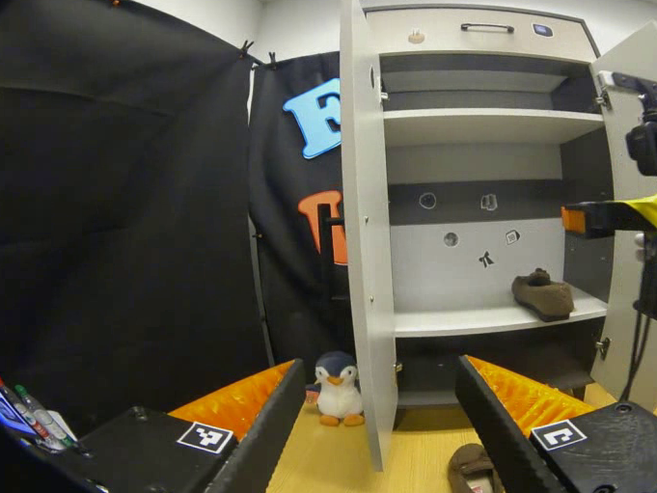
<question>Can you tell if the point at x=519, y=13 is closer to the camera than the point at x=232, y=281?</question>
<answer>yep</answer>
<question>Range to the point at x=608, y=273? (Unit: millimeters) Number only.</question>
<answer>464</answer>
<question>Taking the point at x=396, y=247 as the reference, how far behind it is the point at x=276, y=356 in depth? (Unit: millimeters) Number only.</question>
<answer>589</answer>
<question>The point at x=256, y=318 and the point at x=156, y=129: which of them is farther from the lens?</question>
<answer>point at x=256, y=318</answer>
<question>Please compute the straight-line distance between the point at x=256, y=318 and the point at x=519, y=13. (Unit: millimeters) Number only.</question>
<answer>1532</answer>
